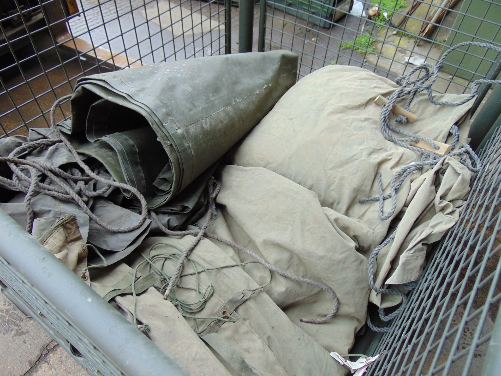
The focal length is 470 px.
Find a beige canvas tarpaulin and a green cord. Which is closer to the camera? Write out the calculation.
Beige canvas tarpaulin: at (348, 146), depth ~ 124.4 cm
Green cord: at (197, 289), depth ~ 109.7 cm
Comparison: 109.7 < 124.4
Closer to the camera: green cord
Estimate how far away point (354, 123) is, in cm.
127.3
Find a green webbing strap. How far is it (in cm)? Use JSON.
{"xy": [127, 286], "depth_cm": 106.0}
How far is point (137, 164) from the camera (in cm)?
124.5
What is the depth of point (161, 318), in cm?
101.4
